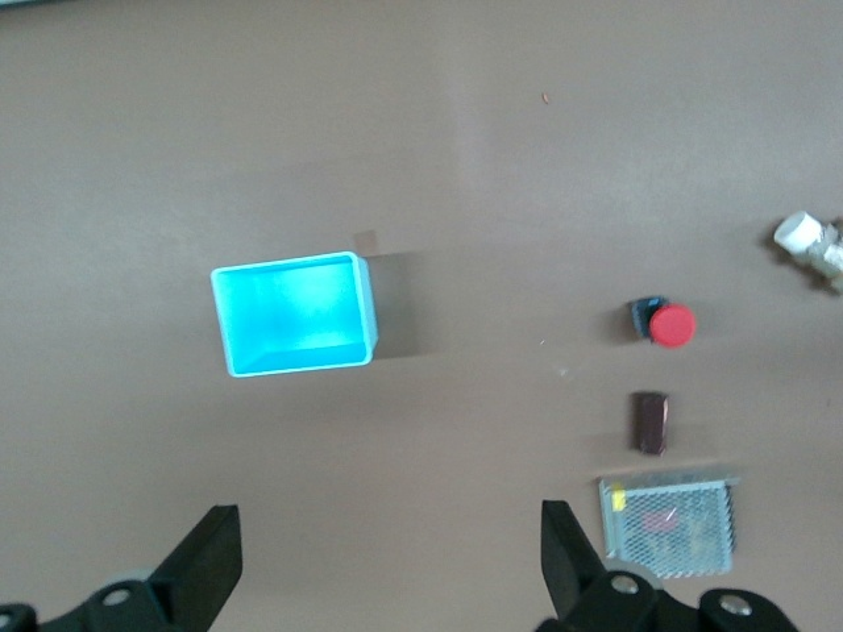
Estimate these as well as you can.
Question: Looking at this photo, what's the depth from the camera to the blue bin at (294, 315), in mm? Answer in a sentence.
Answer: The range from the camera to the blue bin at (294, 315) is 564 mm.

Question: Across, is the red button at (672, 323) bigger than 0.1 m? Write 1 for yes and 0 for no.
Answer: 0

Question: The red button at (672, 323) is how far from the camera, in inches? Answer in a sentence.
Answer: The z-distance from the camera to the red button at (672, 323) is 17.7 in.

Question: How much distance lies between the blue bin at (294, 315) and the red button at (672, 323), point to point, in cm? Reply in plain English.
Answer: Straight-line distance, the blue bin at (294, 315) to the red button at (672, 323): 38.1 cm.

